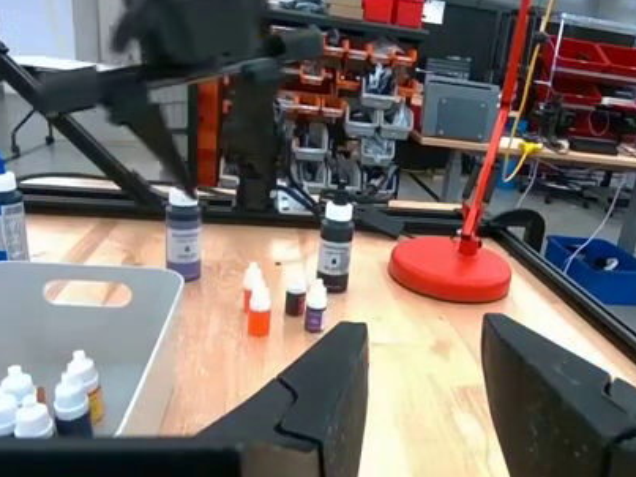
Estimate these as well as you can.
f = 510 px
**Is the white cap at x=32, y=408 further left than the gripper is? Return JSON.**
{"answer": true}

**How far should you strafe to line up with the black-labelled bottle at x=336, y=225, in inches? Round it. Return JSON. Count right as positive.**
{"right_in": -2}

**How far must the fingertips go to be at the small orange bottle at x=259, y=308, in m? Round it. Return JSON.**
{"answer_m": 0.35}

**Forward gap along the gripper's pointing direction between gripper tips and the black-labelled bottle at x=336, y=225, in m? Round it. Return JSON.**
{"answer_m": 0.40}

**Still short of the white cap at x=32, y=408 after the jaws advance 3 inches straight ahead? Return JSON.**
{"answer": true}

